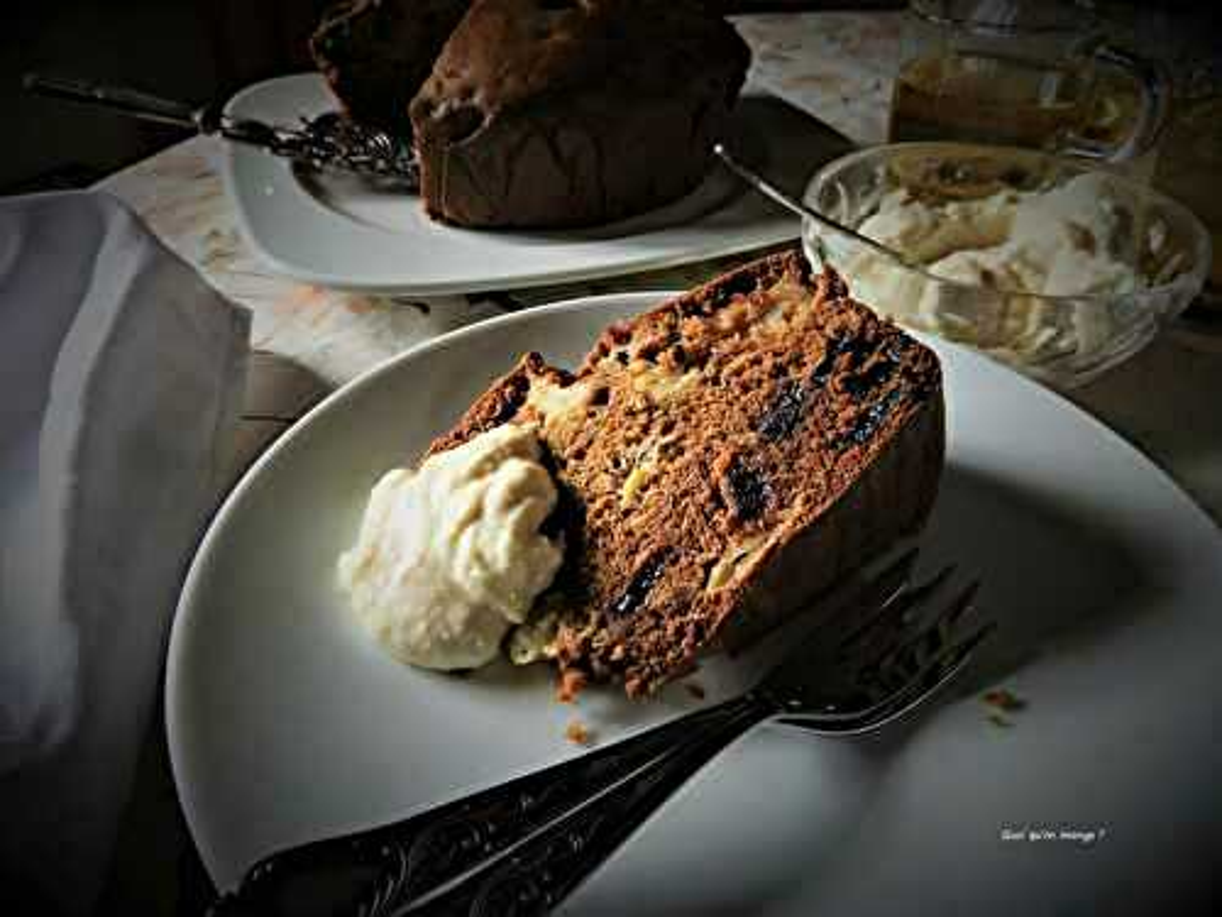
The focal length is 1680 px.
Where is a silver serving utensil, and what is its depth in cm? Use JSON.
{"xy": [255, 133], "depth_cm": 64.7}
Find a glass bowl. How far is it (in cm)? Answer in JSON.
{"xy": [1008, 250], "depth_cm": 53.0}
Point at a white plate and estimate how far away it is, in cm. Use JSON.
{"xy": [499, 260], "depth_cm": 58.6}
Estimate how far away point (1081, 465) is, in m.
0.467
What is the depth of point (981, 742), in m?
0.408
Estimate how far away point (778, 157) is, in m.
0.669
